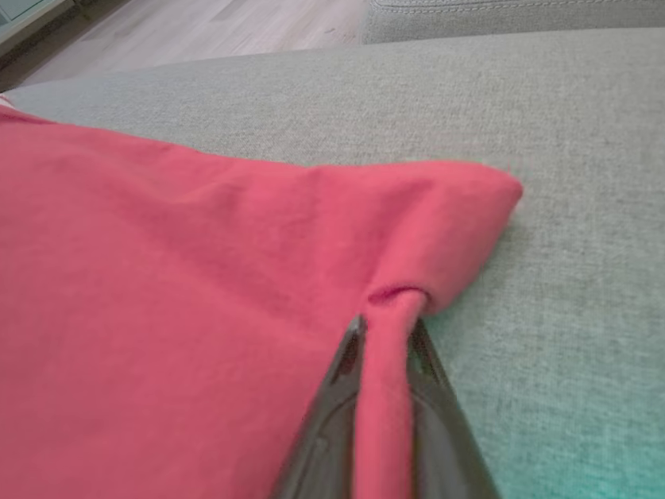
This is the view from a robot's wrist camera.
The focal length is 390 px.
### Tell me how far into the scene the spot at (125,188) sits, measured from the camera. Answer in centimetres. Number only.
12.9

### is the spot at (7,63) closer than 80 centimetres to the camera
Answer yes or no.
no

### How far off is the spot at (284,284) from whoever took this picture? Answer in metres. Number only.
0.111

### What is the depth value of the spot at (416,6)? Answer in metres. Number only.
0.373

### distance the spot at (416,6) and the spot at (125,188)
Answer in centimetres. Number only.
34.7

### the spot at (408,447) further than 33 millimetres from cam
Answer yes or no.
yes

